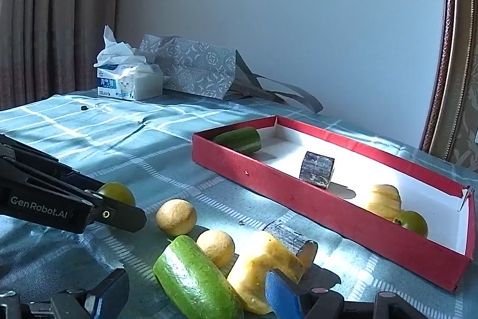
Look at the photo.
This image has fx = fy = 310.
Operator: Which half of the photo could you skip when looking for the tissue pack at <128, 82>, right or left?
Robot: right
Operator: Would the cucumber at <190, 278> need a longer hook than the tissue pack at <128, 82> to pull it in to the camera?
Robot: no
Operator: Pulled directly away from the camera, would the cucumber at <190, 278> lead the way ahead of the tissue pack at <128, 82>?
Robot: no
